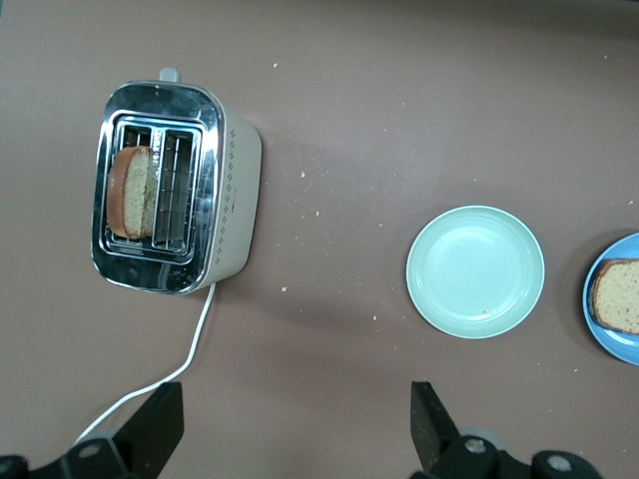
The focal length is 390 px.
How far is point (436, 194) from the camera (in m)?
0.590
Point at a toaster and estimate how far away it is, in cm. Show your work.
Pixel: (207, 150)
Edge pixels: (169, 292), (184, 84)
Size in pixels = √((184 - 169)² + (292 - 84)²) = 209 px
True size ≈ 24.2 cm
Distance = focal length × true size / size in pixels = 390 × 24.2 / 209 = 45.2 cm
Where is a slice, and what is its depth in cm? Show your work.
Pixel: (615, 286)
Edge pixels: (614, 260), (614, 329)
Size in pixels = 329 - 260 = 69 px
True size ≈ 9.9 cm
Distance = focal length × true size / size in pixels = 390 × 9.9 / 69 = 56.0 cm
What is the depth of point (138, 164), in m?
0.425
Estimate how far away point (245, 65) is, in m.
0.612
